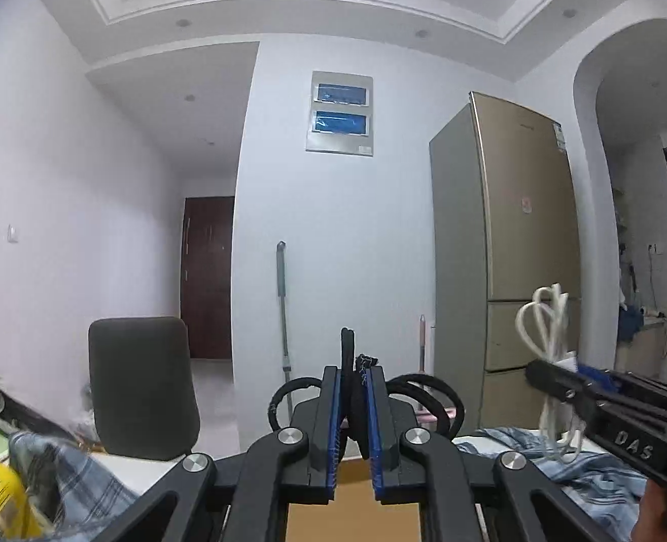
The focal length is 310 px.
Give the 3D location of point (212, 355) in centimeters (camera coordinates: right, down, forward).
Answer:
(-160.8, 108.1, 378.1)

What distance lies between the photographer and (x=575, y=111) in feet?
3.821

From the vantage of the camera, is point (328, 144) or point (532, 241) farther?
point (328, 144)

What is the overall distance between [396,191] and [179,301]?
11.299ft

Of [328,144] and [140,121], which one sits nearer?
[328,144]

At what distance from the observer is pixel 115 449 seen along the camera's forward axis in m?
0.756

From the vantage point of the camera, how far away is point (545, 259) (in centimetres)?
100.1

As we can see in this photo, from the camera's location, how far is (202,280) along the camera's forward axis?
3.841 metres

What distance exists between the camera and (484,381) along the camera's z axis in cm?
97.0

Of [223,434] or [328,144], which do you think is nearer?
[328,144]

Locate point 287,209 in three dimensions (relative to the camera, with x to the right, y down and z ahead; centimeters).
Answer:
(-21.1, -28.4, 141.0)

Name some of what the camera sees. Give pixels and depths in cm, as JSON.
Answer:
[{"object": "gold fridge", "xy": [510, 235], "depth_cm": 98.9}, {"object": "grey chair", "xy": [142, 383], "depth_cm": 80.9}, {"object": "blue plaid cloth", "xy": [576, 474], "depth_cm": 24.3}]

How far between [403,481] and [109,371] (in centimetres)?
102.1

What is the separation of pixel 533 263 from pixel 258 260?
1148mm

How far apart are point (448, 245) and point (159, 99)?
2399 mm

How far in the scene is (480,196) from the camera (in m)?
1.032

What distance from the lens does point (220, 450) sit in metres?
1.682

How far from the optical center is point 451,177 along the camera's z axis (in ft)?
4.149
